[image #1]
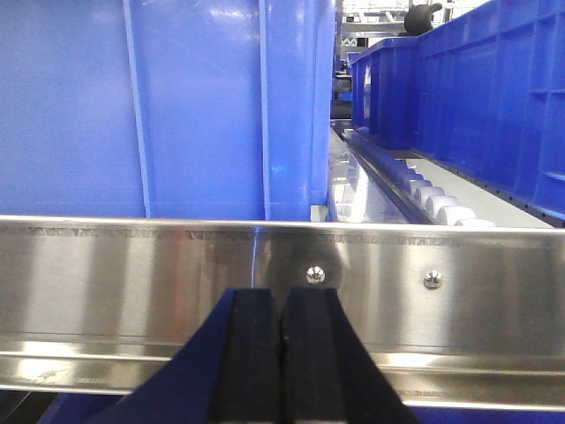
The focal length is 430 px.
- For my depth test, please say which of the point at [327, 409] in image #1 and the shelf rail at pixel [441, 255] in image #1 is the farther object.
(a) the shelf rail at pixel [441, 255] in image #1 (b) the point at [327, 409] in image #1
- (a) the shelf rail at pixel [441, 255] in image #1
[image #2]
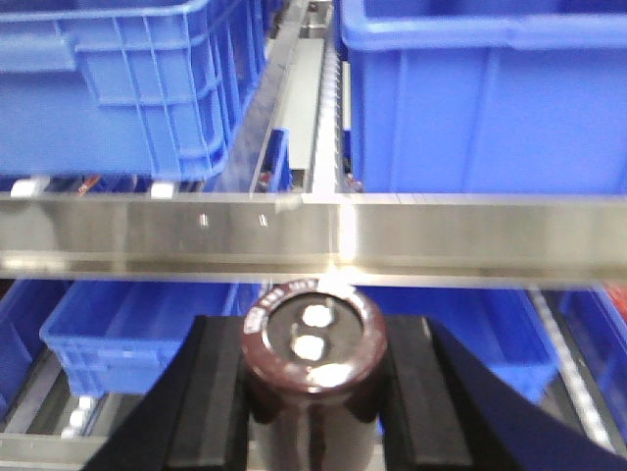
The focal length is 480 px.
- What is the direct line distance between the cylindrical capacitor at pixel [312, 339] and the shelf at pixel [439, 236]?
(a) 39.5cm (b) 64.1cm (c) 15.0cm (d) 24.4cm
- (a) 39.5cm
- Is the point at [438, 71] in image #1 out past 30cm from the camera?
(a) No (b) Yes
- (b) Yes
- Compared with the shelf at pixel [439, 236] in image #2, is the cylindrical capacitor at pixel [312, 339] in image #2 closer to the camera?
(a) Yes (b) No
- (a) Yes
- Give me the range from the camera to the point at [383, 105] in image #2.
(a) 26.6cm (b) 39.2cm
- (b) 39.2cm
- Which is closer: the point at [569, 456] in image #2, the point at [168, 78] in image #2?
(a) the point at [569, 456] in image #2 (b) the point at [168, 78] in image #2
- (a) the point at [569, 456] in image #2
